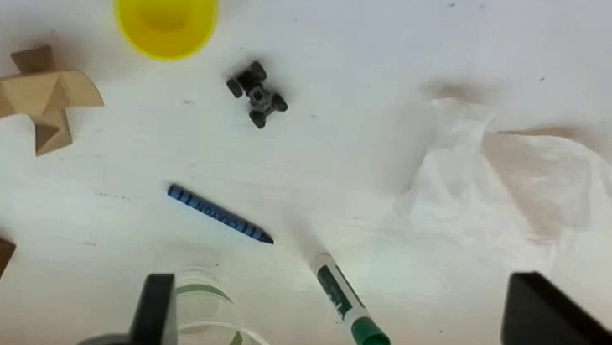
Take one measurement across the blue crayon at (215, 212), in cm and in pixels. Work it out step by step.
Actual span ≈ 8.4 cm
Endpoints: (168, 188), (273, 241)
Span in the image = √((273 - 168)² + (241 - 188)²) = 118 px
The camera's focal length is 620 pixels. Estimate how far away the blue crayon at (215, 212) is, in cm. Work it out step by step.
Depth = focal length · actual span / span in the image = 620 · 8.4 / 118 = 44.1 cm
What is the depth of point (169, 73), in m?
0.395
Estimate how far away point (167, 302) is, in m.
0.141
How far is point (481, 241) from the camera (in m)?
0.458
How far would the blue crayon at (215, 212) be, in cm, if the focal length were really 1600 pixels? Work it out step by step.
Depth = focal length · actual span / span in the image = 1600 · 8.4 / 118 = 113.9 cm
